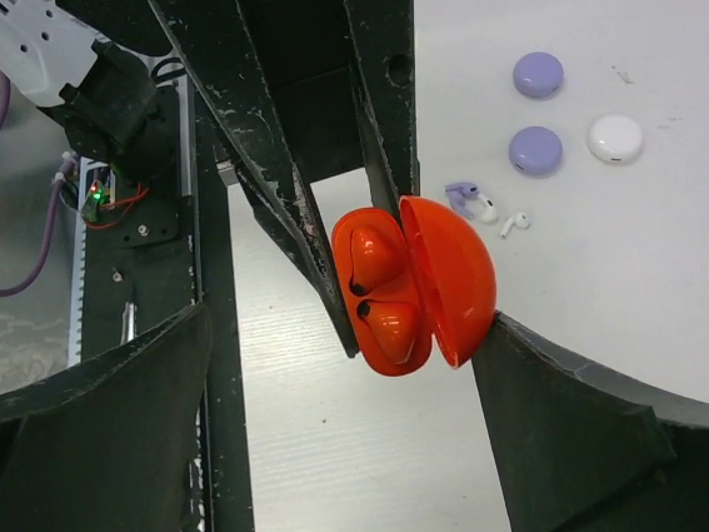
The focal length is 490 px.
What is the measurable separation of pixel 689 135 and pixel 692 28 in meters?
0.137

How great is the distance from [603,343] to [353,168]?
0.324 meters

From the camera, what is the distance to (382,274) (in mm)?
130

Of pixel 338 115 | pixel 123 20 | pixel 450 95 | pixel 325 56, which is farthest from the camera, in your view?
pixel 450 95

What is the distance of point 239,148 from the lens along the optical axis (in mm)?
139

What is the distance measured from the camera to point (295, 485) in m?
0.406

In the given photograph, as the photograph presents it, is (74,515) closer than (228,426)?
Yes

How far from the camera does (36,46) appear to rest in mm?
350

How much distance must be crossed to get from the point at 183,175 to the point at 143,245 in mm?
87

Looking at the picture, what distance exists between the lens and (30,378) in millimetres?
457

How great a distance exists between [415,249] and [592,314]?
0.359 meters

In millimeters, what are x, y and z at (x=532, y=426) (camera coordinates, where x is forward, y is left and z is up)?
(100, -36, -33)

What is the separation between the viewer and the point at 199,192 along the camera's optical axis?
1.695 feet

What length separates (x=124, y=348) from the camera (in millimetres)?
105

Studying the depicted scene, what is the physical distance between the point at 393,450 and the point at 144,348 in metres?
0.341

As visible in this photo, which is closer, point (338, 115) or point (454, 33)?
point (338, 115)

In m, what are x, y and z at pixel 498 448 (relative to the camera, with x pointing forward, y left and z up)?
(0.122, -0.036, -0.045)

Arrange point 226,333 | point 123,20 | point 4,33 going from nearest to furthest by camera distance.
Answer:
point 123,20 → point 4,33 → point 226,333

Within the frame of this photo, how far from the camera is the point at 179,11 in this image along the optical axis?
119 mm

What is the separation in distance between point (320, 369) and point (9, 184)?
41.9cm

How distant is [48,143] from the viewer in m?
0.554

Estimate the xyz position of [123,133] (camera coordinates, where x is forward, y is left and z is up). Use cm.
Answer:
(41.4, 20.0, 11.5)
